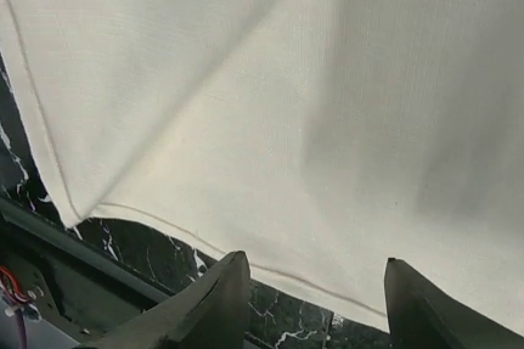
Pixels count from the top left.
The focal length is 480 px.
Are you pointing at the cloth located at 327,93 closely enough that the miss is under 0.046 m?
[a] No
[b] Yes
[b]
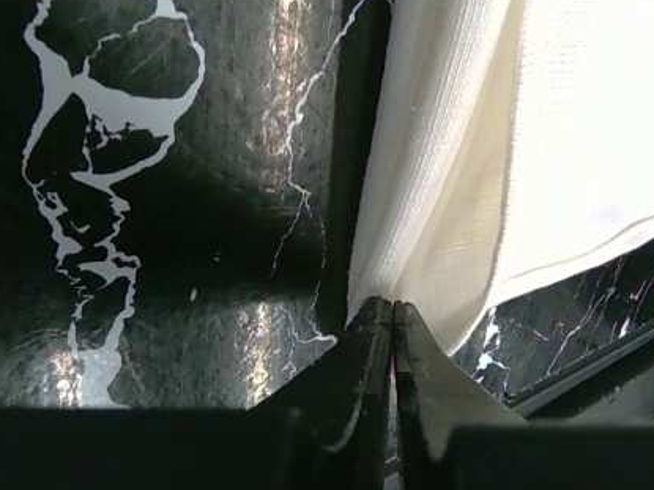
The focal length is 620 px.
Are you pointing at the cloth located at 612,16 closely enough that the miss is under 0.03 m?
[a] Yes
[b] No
[b]
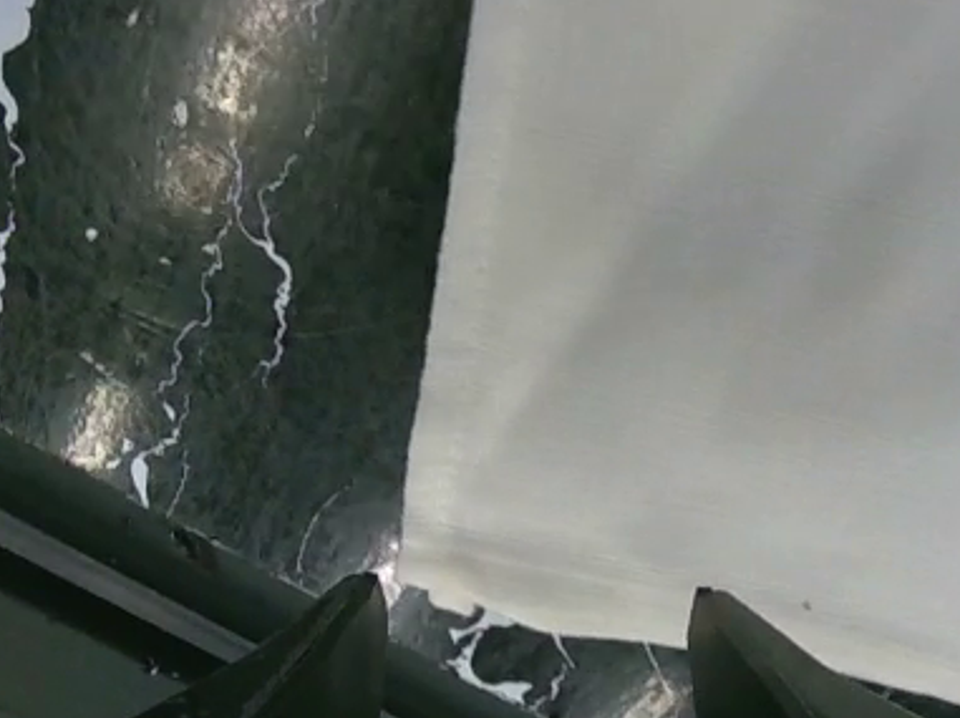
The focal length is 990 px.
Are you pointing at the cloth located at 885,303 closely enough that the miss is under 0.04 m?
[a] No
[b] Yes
[a]
